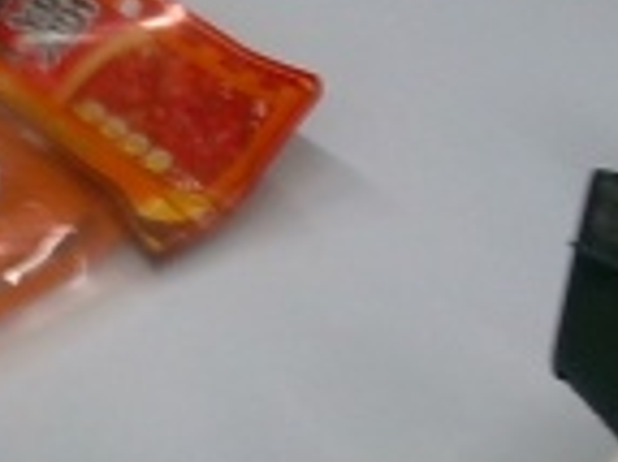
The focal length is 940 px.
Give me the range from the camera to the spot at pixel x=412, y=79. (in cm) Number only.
41
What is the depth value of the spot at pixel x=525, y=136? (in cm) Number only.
39
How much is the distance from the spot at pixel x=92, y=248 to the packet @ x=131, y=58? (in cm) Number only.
8
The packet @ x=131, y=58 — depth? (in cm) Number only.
34
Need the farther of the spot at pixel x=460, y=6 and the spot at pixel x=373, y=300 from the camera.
spot at pixel x=460, y=6
